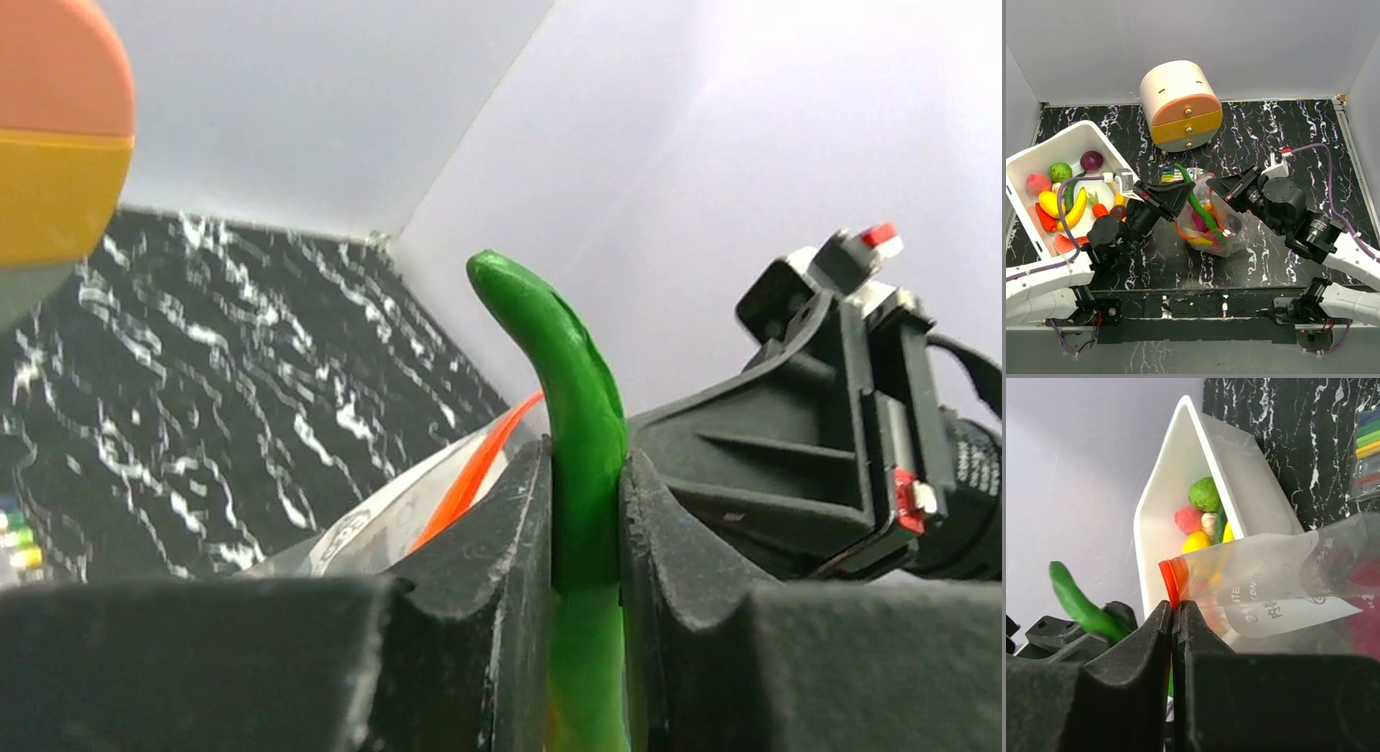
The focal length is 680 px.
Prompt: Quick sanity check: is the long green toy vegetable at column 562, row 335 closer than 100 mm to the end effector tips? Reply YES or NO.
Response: YES

